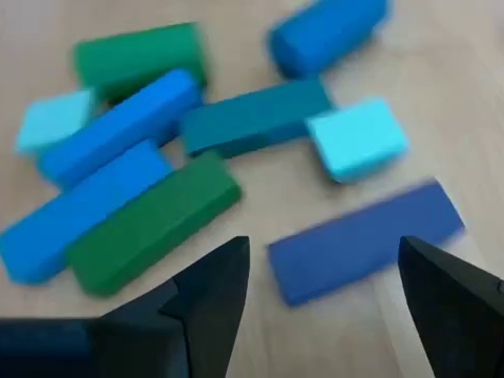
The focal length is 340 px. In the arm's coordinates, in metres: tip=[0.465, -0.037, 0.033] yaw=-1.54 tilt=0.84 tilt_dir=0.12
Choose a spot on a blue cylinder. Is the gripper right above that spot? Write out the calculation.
Blue cylinder: pixel (329, 29)
Spot straight below the gripper: (327, 266)
Gap right in the image ≈ 0.006 m
Gap up in the image ≈ 0.111 m
Image right, in the arm's axes = (cos(yaw), sin(yaw)) = (cos(-1.54), sin(-1.54)) = (0.031, -1.000)
Image up, in the arm's axes = (-sin(yaw), cos(yaw)) = (1.000, 0.031)
Move = gap right × image right + gap up × image up = 0.006 × (0.031, -1.000) + 0.111 × (1.000, 0.031) = (0.111, -0.003) m
New position = tip + move = (0.465, -0.037) + (0.111, -0.003) = (0.576, -0.040) m
Length of the move = √(0.111² + (-0.003)²) = 0.111 m
Lined up (within 0.02 m)? 0.111 ≥ 0.02, so no
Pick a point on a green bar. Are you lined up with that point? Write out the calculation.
Green bar: pixel (126, 245)
Spot straight below the gripper: (327, 266)
Gap right in the image ≈ -0.080 m
Gap up in the image ≈ 0.009 m
Image right, in the arm's axes = (cos(yaw), sin(yaw)) = (cos(-1.54), sin(-1.54)) = (0.031, -1.000)
Image up, in the arm's axes = (-sin(yaw), cos(yaw)) = (1.000, 0.031)
Move = gap right × image right + gap up × image up = -0.080 × (0.031, -1.000) + 0.009 × (1.000, 0.031) = (0.007, 0.080) m
New position = tip + move = (0.465, -0.037) + (0.007, 0.080) = (0.472, 0.043) m
Length of the move = √(0.007² + 0.080²) = 0.080 m
Lined up (within 0.02 m)? 0.080 ≥ 0.02, so no
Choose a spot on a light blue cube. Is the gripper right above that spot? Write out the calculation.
Light blue cube: pixel (359, 138)
Spot straight below the gripper: (327, 266)
Gap right in the image ≈ 0.017 m
Gap up in the image ≈ 0.054 m
Image right, in the arm's axes = (cos(yaw), sin(yaw)) = (cos(-1.54), sin(-1.54)) = (0.031, -1.000)
Image up, in the arm's axes = (-sin(yaw), cos(yaw)) = (1.000, 0.031)
Move = gap right × image right + gap up × image up = 0.017 × (0.031, -1.000) + 0.054 × (1.000, 0.031) = (0.055, -0.015) m
New position = tip + move = (0.465, -0.037) + (0.055, -0.015) = (0.520, -0.052) m
Length of the move = √(0.055² + (-0.015)²) = 0.057 m
Lined up (within 0.02 m)? 0.057 ≥ 0.02, so no
